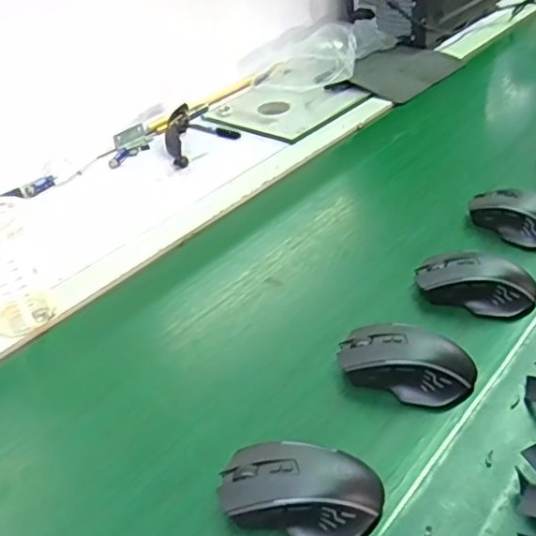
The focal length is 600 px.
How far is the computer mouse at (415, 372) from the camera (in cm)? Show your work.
Opposite edges: (339, 344), (474, 389)
True span ≈ 12.5 cm
Span in the image = √((474 - 339)² + (389 - 344)²) = 142 px
Distance = focal length · true span / span in the image = 600 · 12.5 / 142 = 52.8 cm
